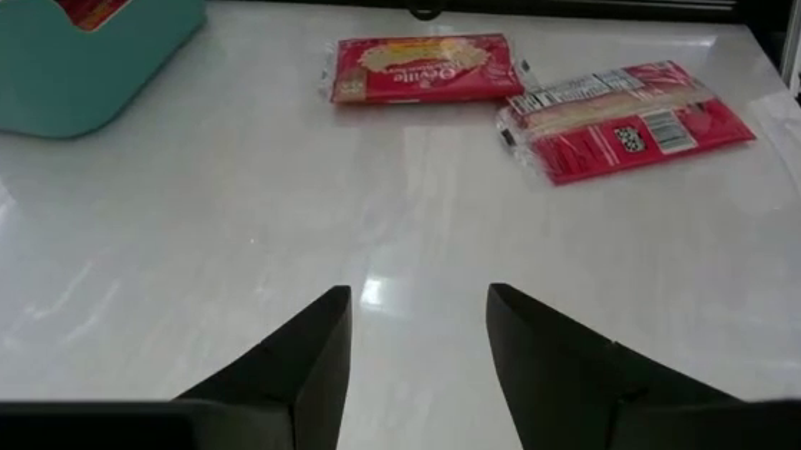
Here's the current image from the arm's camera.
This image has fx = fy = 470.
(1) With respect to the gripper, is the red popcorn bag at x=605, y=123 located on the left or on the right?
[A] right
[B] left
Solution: [A] right
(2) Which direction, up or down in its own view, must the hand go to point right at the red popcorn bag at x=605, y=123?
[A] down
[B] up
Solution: [B] up
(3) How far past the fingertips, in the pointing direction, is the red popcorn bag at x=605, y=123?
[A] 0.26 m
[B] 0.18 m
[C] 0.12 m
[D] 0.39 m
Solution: [A] 0.26 m
